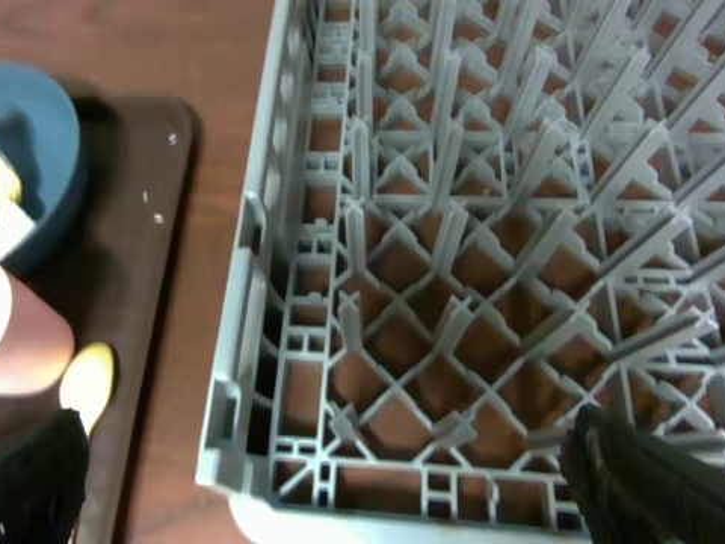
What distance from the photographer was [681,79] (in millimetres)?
376

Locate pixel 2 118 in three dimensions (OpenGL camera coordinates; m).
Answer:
(-0.299, 0.128, -0.379)

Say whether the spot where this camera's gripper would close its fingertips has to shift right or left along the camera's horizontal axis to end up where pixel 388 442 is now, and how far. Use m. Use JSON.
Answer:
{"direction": "right", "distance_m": 0.024}

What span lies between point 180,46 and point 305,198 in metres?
0.203

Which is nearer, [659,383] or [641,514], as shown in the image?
[641,514]

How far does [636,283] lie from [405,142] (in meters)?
0.178

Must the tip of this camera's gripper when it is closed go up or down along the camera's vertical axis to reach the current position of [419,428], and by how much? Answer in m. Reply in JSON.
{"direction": "down", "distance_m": 0.059}

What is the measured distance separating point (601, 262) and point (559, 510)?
152 millimetres

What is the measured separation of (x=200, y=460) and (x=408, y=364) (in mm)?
150

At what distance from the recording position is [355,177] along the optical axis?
1.025 feet

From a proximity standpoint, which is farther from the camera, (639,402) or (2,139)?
(2,139)

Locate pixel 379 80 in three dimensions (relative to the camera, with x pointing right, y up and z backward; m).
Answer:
(0.013, 0.152, -0.391)

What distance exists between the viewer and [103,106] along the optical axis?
15.60 inches

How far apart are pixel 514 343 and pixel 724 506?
0.251 m

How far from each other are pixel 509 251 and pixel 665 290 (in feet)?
0.307

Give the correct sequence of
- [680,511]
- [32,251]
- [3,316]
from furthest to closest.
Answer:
[32,251], [3,316], [680,511]

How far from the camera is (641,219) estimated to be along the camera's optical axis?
335mm

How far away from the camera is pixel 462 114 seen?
0.366 m

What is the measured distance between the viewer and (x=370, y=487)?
28.4 cm

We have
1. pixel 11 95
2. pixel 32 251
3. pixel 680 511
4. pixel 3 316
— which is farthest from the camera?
pixel 11 95

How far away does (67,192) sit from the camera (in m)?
0.317

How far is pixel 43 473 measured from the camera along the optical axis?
0.254ft

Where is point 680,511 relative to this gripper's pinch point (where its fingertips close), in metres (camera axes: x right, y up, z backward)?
(0.053, 0.001, 0.022)

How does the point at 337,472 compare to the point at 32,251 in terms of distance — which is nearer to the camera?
the point at 337,472

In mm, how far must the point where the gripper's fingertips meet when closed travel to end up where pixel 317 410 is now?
211

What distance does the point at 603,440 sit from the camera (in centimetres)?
9.1

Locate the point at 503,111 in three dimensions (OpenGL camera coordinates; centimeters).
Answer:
(10.5, 12.1, -37.7)
